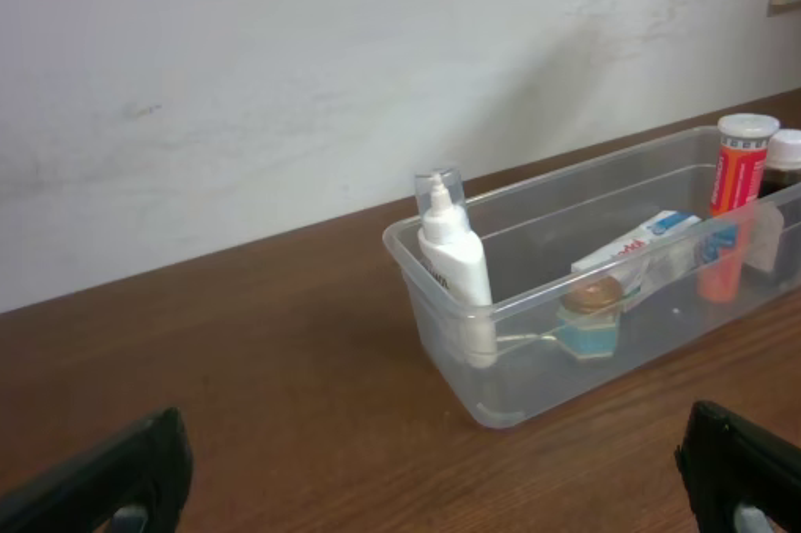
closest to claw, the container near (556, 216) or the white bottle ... The white bottle
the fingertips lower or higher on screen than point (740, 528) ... Higher
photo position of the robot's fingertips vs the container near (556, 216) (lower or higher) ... Lower
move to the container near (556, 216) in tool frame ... Right 0.094 m, down 0.085 m and forward 0.314 m
